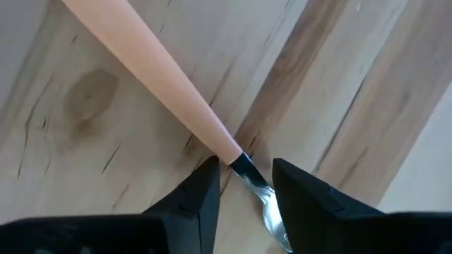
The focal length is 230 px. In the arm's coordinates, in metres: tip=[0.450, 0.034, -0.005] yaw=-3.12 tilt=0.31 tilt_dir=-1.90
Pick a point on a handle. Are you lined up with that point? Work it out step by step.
Handle: at (110, 17)
Spot straight below the gripper: (252, 166)
Error right in the picture ≈ -0.056 m
Error up in the picture ≈ 0.059 m
Picture right, in the arm's axes = (cos(yaw), sin(yaw)) = (cos(-3.12), sin(-3.12)) = (-1.000, -0.022)
Picture up, in the arm's axes = (-sin(yaw), cos(yaw)) = (0.022, -1.000)
Move = error right × picture right + error up × picture up = -0.056 × (-1.000, -0.022) + 0.059 × (0.022, -1.000) = (0.057, -0.058) m
Target = tip + move = (0.450, 0.034) + (0.057, -0.058) = (0.507, -0.024) m
Length of the move = √(0.057² + (-0.058)²) = 0.081 m
Lined up (within 0.02 m)? 0.081 ≥ 0.02, so no
